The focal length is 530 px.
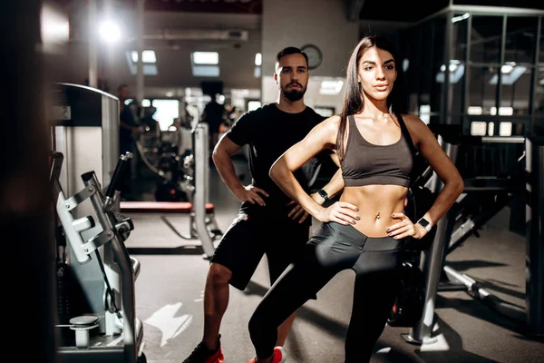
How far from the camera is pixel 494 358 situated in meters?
2.78

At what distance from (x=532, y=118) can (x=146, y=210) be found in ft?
26.6

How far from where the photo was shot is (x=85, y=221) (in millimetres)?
2273

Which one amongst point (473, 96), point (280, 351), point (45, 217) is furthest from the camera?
point (473, 96)

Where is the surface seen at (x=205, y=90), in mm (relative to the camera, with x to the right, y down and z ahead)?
(-2099, -2870, 16688)

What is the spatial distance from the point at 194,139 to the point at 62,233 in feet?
7.34

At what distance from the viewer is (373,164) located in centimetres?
180

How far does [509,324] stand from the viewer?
3.29 m

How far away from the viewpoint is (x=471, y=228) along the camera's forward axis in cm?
359

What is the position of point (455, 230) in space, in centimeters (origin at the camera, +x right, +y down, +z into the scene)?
(135, 36, 389)

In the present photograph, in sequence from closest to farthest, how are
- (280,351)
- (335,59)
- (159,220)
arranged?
(280,351), (159,220), (335,59)

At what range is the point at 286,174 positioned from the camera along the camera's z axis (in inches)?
78.2

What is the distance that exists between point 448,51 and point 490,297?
25.1 feet

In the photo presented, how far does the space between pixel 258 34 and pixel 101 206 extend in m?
13.3

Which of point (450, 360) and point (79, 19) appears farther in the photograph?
point (79, 19)

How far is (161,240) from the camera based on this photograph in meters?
5.52

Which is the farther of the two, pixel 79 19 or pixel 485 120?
pixel 79 19

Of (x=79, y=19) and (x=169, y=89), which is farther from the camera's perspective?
(x=169, y=89)

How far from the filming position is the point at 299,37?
11523 millimetres

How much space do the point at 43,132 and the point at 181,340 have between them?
2.36 metres

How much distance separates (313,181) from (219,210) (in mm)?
5145

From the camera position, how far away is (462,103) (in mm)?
10180

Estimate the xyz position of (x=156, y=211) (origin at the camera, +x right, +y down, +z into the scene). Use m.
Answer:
(-1.07, 0.28, 4.88)
